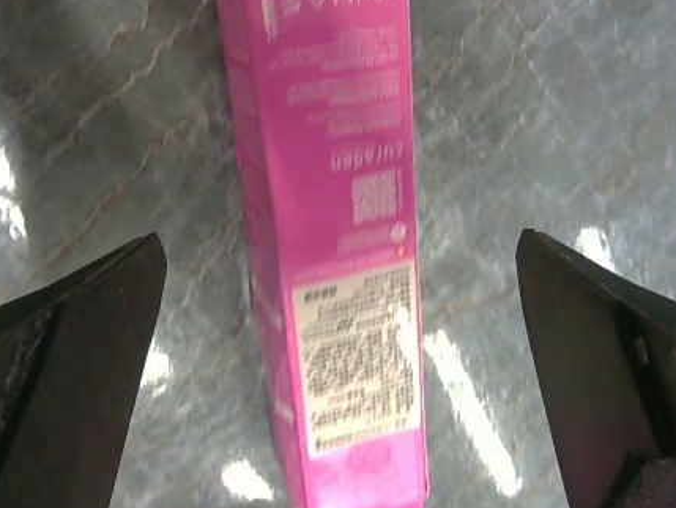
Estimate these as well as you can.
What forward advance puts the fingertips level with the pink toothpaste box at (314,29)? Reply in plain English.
Looking down the gripper's axis, the fingertips are behind the pink toothpaste box at (314,29) by 28 mm.
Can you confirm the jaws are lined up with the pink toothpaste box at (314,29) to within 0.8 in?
nope
